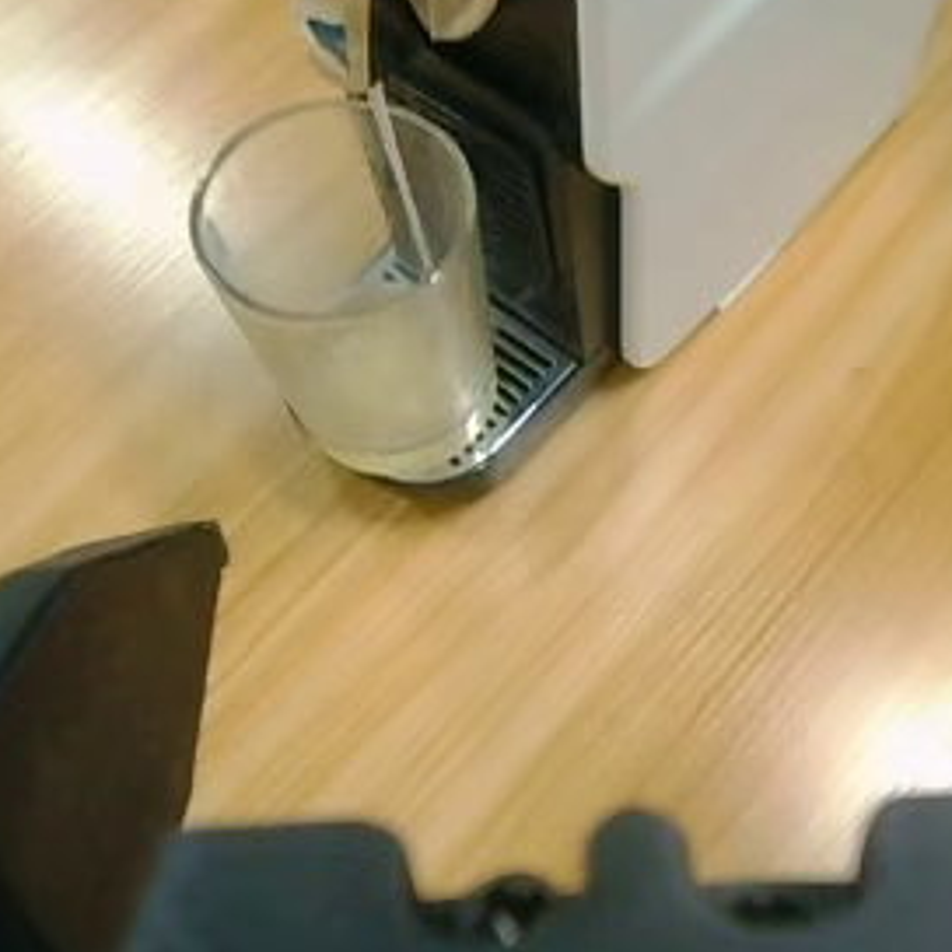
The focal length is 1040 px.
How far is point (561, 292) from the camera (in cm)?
32.2
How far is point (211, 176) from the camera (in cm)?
26.7
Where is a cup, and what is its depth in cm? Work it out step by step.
Pixel: (411, 316)
Endpoints: (321, 101), (361, 470)
Apparent size = √((361 − 321)² + (470 − 101)²) = 371 px
Actual size ≈ 10.2 cm
Depth = focal length × actual size ÷ apparent size = 1040 × 10.2 ÷ 371 = 28.6 cm
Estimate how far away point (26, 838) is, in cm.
8.2
